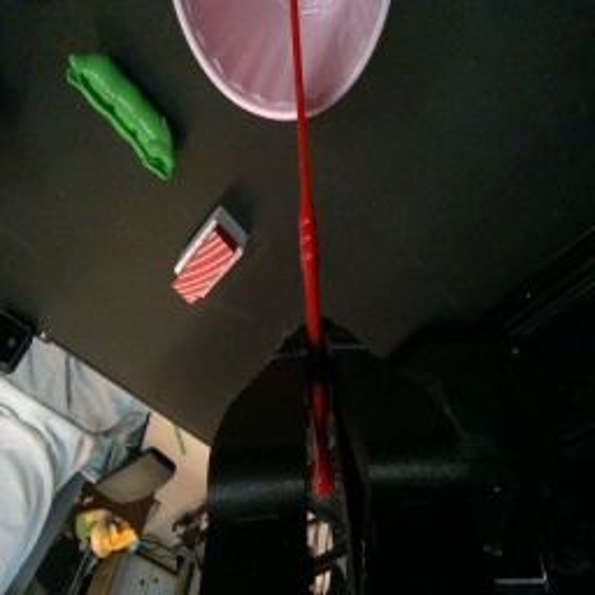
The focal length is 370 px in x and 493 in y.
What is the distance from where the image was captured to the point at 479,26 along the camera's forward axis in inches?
9.75

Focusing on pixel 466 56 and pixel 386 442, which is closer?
pixel 386 442

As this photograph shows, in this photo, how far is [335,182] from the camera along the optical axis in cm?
31.7

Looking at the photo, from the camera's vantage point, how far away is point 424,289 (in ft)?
1.179

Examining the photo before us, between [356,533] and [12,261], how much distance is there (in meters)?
0.477

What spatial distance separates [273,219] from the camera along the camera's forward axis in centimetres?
34.4

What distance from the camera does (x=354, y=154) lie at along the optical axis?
0.303 m

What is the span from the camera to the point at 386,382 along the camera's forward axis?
0.306 feet

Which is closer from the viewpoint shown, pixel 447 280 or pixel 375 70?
pixel 375 70

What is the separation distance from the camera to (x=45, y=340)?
482 mm

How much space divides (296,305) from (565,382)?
29.3cm

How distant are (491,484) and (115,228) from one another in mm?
429

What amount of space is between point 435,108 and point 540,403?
11.35 inches

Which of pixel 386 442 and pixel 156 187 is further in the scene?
pixel 156 187

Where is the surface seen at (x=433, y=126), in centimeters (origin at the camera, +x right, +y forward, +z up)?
(10.5, 28.4, 9.9)

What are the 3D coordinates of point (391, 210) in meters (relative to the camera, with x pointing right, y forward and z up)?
(0.081, 0.323, 0.057)

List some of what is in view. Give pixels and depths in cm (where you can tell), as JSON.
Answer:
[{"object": "cup", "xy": [256, 52], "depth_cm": 20.7}, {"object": "knife", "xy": [303, 187]}]

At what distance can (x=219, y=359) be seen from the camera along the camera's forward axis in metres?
0.452
